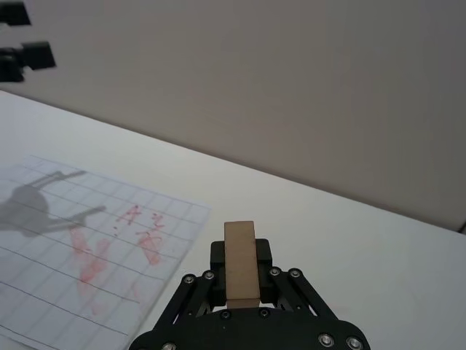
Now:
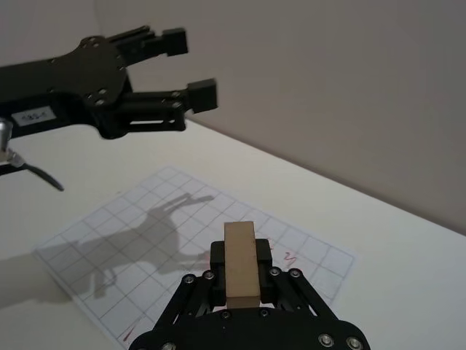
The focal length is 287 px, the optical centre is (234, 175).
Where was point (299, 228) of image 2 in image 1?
[167, 193]
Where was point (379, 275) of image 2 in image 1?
[229, 220]
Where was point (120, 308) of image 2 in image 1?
out of view
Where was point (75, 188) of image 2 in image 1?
out of view
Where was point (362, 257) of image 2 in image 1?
[218, 209]
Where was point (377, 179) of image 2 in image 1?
[233, 151]
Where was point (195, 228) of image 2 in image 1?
[68, 203]
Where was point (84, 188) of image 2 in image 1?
out of view
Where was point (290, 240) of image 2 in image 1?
[158, 203]
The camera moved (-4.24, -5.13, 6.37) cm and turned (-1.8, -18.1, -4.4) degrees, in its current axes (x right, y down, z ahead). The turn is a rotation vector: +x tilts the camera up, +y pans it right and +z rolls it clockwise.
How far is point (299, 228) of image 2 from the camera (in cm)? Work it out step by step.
In image 1: (167, 193)
Lens distortion: small
Corrected for the turn = (167, 193) rotated by (1.8, 18.1, 4.4) degrees = (258, 182)
Disparity in y = 182 - 228 = -46 px
Pixels from centre = 182 - 175 = 7 px
Depth = (focal length * move down - pixels from centre * move ahead) / disparity = (287 * (-5.13) - 7 * 6.37) / (-46) = (-1472.31 - 44.59) / (-46) = -1516.9 / (-46) = 33.0 cm
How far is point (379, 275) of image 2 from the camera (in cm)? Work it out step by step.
In image 1: (229, 220)
Lens distortion: small
Corrected for the turn = (229, 220) rotated by (1.8, 18.1, 4.4) degrees = (319, 216)
Disparity in x = 319 - 379 = -60 px
Pixels from centre = 319 - 234 = 85 px
Depth = (focal length * move right - pixels from centre * move ahead) / disparity = (287 * (-4.24) - 85 * 6.37) / (-60) = (-1216.88 - 541.45) / (-60) = -1758.33 / (-60) = 29.3 cm
